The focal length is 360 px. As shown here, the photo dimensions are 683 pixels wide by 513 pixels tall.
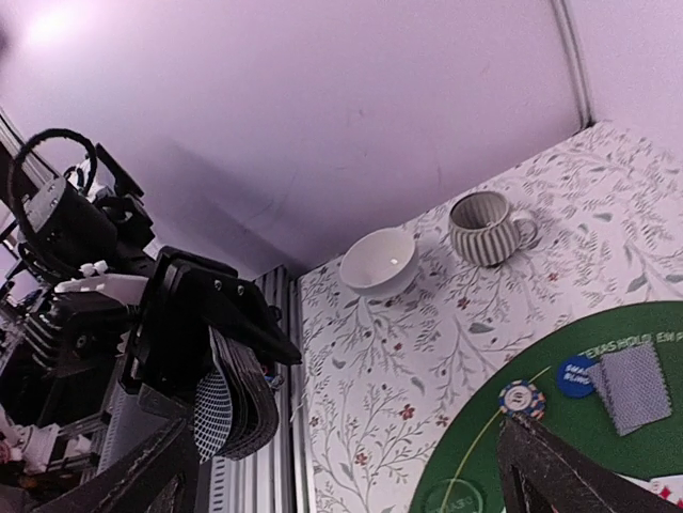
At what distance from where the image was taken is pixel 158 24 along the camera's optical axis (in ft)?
1.52

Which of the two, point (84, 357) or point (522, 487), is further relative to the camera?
point (84, 357)

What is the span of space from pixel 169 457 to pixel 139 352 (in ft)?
0.45

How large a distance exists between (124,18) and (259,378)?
629mm

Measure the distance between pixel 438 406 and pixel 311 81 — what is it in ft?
1.70

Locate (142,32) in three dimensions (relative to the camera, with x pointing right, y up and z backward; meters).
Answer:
(-0.336, 0.370, -0.466)

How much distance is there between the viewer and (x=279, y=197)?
67.6cm

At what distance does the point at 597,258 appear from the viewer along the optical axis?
39.5 cm

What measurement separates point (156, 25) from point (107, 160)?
0.24 meters

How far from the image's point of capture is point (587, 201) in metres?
0.46

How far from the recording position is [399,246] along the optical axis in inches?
21.21

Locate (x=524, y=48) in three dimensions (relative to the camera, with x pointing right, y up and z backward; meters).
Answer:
(0.335, 0.380, -0.543)

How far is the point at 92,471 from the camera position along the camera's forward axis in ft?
1.86

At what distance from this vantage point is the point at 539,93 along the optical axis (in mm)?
594

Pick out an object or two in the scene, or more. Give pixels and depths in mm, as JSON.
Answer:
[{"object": "single chip", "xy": [520, 400], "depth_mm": 313}, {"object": "round blue button", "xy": [576, 373], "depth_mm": 311}]

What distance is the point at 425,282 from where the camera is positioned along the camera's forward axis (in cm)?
52.9

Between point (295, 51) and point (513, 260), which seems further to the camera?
point (295, 51)

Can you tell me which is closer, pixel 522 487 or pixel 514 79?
pixel 522 487
